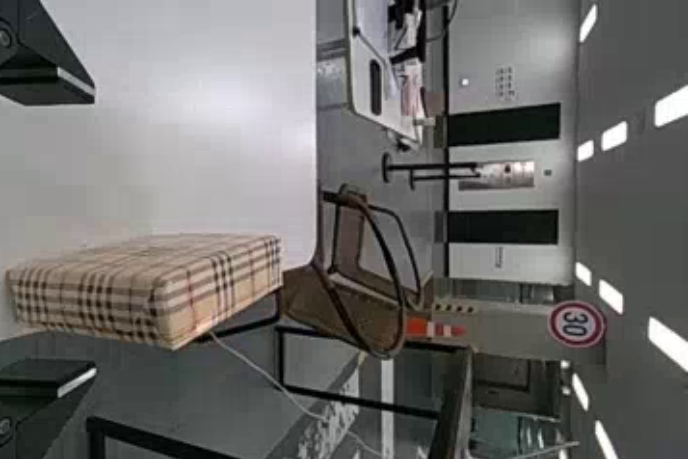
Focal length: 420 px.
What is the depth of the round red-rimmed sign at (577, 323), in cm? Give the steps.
True span ≈ 43.4 cm
Endpoints: (577, 301), (577, 346)
Span in the image = 346 - 301 = 45 px
Distance from the camera = focal length * true span / span in the image = 420 * 43.4 / 45 = 405.1 cm
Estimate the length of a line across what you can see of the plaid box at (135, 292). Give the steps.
True span ≈ 12.8 cm
Endpoints: (12, 292), (270, 292)
Span in the image = 270 - 12 = 258 px
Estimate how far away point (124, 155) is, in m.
0.279
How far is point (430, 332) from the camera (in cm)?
454.2
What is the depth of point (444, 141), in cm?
960.6
